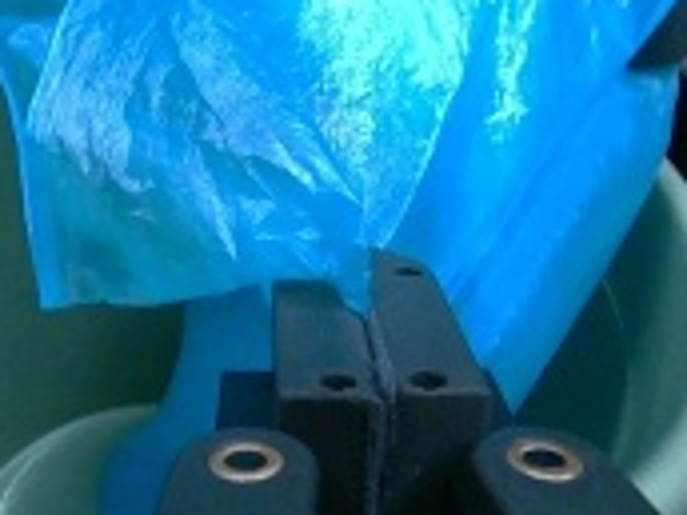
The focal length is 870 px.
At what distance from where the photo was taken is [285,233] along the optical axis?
10.9cm

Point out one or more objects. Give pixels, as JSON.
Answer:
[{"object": "bag", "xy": [317, 73]}]

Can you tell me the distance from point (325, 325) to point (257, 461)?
2.3 cm

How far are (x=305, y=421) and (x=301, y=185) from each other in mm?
40

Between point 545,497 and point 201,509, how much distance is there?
2.7 centimetres

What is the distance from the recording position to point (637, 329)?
8.05 inches

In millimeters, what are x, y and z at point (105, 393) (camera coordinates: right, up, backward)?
(-94, -53, -331)

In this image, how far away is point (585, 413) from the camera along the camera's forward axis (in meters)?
0.205

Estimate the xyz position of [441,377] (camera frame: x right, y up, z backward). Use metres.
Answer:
(0.009, -0.012, -0.085)

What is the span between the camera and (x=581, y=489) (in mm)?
71

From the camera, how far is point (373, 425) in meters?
0.081

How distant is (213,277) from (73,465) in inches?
9.45

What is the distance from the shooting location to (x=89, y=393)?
32.6 cm

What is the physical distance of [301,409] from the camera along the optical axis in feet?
0.261

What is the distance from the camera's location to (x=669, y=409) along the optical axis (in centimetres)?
17.3
